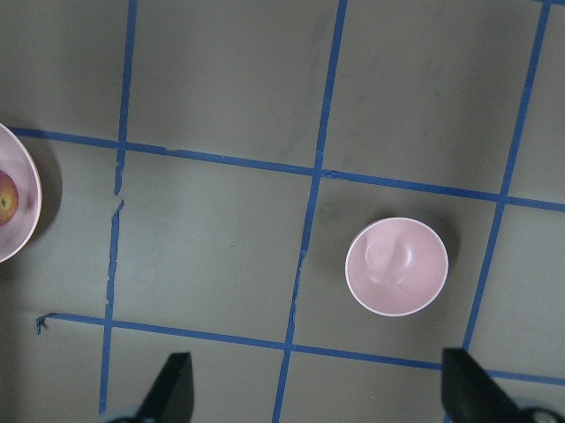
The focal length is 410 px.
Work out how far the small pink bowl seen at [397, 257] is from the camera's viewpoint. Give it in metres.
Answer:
0.528
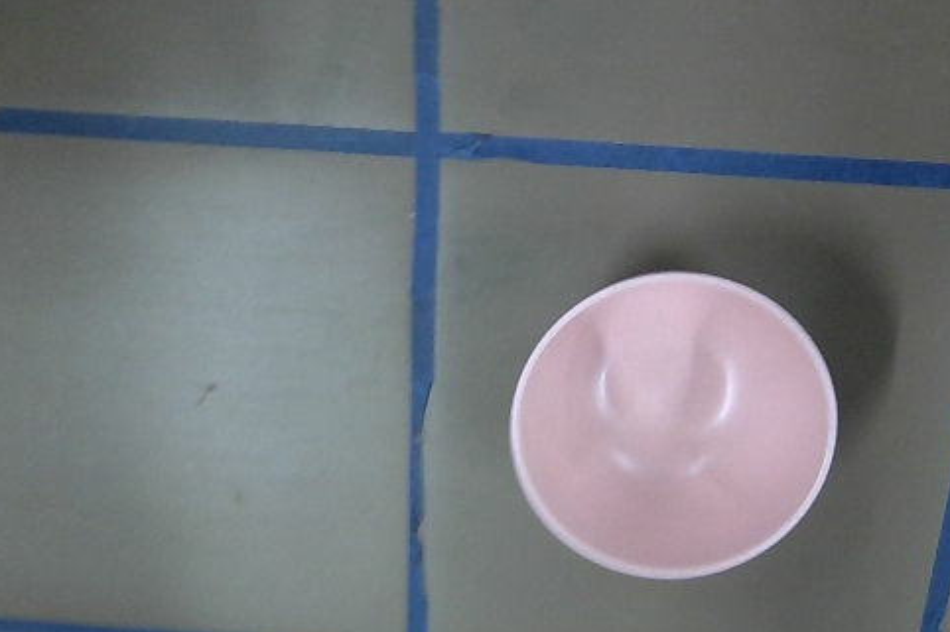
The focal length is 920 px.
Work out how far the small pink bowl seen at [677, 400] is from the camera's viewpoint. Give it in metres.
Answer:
0.390
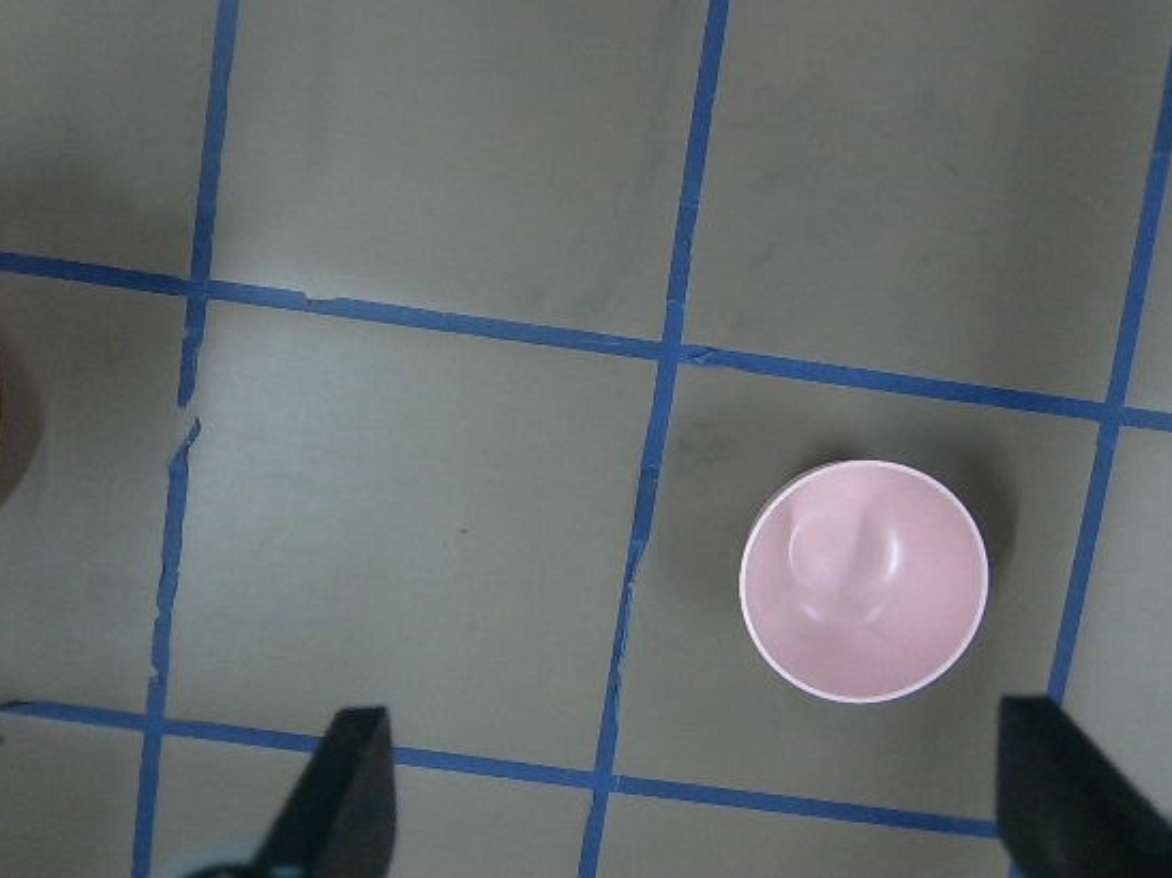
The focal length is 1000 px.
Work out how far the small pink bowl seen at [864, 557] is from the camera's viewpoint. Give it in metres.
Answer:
0.529
